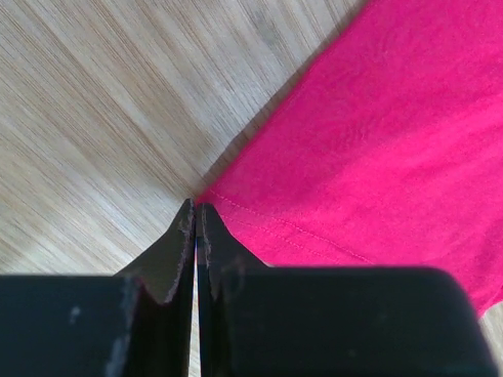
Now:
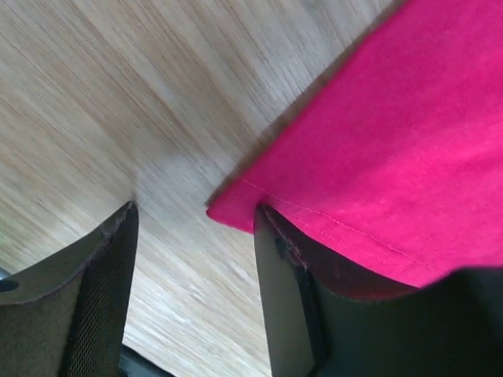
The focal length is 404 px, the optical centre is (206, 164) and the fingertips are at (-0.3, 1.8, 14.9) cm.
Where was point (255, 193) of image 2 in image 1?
[223, 205]
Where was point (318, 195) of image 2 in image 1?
[281, 204]
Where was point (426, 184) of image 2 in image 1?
[379, 191]
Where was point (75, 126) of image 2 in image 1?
[54, 150]
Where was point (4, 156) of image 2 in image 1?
out of view
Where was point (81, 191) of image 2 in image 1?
[58, 212]
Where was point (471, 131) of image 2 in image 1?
[415, 140]
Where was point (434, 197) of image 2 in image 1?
[388, 203]
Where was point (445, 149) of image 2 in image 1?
[393, 157]
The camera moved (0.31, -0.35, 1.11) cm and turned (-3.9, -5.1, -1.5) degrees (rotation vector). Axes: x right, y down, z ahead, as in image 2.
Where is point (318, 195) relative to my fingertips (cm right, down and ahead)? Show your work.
Match in image 1: (281, 204)
Lens distortion: too large to triangulate
Estimated depth ≈ 15.0 cm
Right of the camera = (x - centre x) * depth / focal length = (318 - 206) * 15.0 / 404 = 4.2 cm
Down from the camera = (y - centre y) * depth / focal length = (195 - 164) * 15.0 / 404 = 1.2 cm
From the fingertips = (right, down, depth) - fingertips = (4.2, 1.2, 15.0) - (-0.3, 1.8, 14.9) = (4.5, -0.6, 0.1) cm
Between the fingers? maybe
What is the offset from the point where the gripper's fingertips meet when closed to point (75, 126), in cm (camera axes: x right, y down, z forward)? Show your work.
Match in image 1: (54, 150)
Lens distortion: small
Without the rotation = (54, 150) rotated by (3.9, 5.1, 1.5) degrees = (94, 120)
Disparity in x = 94 - 75 = 19 px
Pixels from centre = 94 - 206 = -112 px
Depth = (focal length * move right - pixels from centre * move ahead) / disparity = (404 * 0.31 - (-112) * 1.11) / 19 = (125.24 - (-124.32)) / 19 = 249.56 / 19 = 13.1 cm
Right of the camera = (x - centre x) * depth / focal length = (75 - 206) * 13.1 / 404 = -4.2 cm
Down from the camera = (y - centre y) * depth / focal length = (126 - 164) * 13.1 / 404 = -1.2 cm
From the fingertips = (right, down, depth) - fingertips = (-4.2, -1.2, 13.1) - (-0.3, 1.8, 14.9) = (-3.9, -3.0, -1.8) cm
Between the fingers? no
